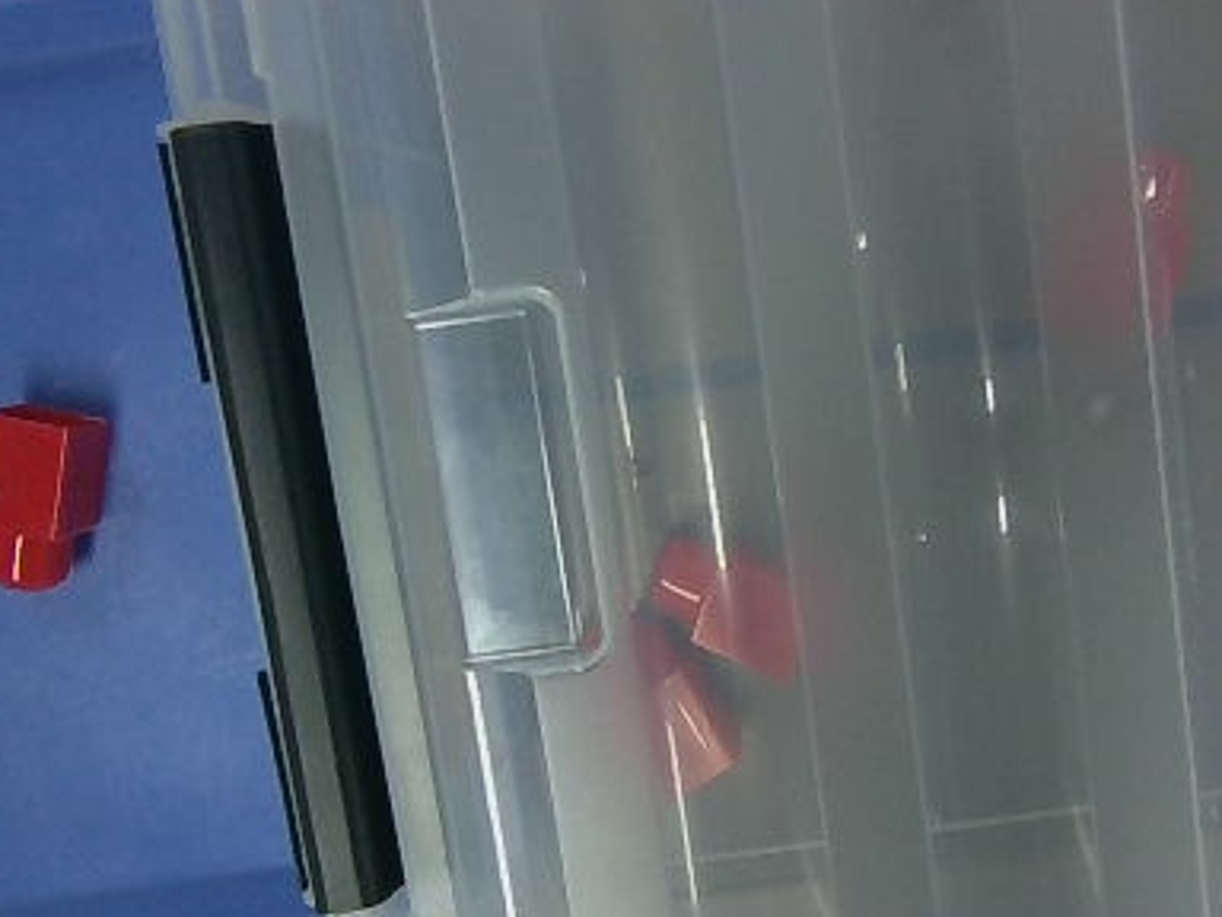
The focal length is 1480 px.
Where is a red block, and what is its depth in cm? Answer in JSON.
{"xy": [30, 491], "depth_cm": 46.7}
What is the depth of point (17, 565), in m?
0.476
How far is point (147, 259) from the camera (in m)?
0.485
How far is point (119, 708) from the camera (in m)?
0.507
